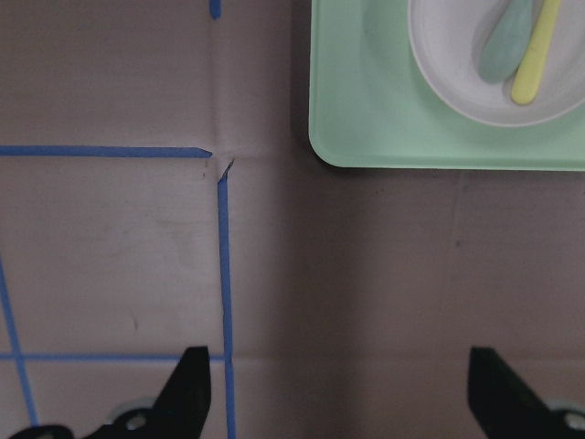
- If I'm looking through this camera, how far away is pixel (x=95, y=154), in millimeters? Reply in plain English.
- About 418 mm from the camera.
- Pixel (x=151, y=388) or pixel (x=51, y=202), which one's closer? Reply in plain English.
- Pixel (x=51, y=202) is nearer the lens.
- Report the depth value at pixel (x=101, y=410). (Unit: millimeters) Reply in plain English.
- Roughly 517 mm.
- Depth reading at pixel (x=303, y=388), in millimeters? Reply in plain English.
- 509 mm, roughly.
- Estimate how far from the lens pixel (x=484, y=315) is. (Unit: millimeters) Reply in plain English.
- Looks like 481 mm.
